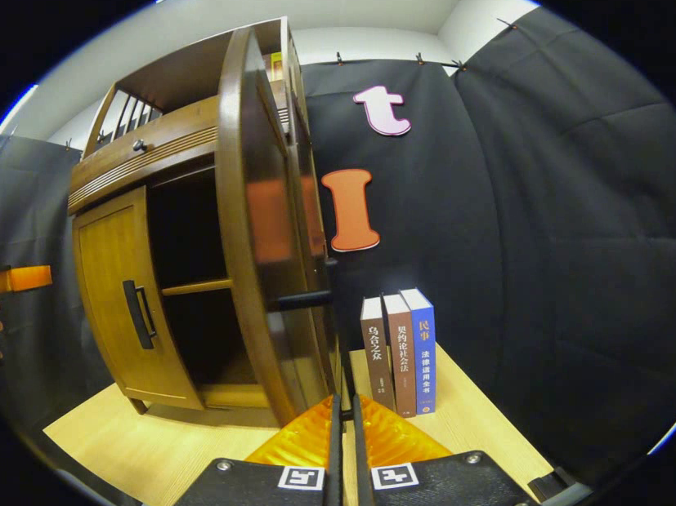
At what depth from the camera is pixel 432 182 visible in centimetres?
51.0

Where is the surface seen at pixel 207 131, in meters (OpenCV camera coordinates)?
(-0.124, -0.136, 0.206)

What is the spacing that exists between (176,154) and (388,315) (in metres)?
0.250

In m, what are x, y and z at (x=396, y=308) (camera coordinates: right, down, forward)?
(0.043, 0.047, 0.188)

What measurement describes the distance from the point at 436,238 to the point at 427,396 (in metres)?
0.393

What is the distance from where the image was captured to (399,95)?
530 mm

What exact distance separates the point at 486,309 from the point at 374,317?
0.460m

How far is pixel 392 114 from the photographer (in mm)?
519

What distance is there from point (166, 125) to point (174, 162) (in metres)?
0.070

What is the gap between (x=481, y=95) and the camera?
0.514 m

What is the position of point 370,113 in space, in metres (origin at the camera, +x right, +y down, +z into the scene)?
(0.074, -0.367, 0.523)

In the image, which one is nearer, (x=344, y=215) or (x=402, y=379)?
(x=402, y=379)

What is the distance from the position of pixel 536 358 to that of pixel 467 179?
0.546 m

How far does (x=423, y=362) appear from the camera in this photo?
0.575ft

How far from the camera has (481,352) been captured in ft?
1.672

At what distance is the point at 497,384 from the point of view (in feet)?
1.665

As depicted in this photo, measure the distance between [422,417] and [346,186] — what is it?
1.494ft

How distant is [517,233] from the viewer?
19.84 inches

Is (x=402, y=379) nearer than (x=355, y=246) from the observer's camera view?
Yes

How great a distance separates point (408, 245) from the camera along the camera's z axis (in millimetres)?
509

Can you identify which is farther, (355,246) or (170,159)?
(355,246)
